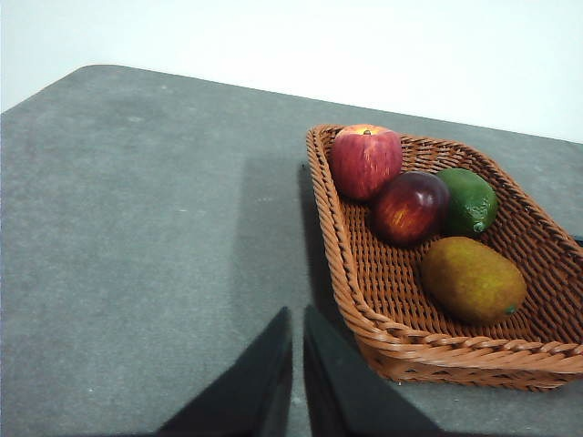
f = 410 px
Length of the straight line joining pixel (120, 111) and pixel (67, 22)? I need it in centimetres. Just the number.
23.4
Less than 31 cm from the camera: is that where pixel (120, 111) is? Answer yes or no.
No.
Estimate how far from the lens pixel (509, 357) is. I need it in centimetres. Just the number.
20.4
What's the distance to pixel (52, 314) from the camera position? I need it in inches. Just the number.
9.7
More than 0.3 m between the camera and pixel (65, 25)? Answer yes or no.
Yes.
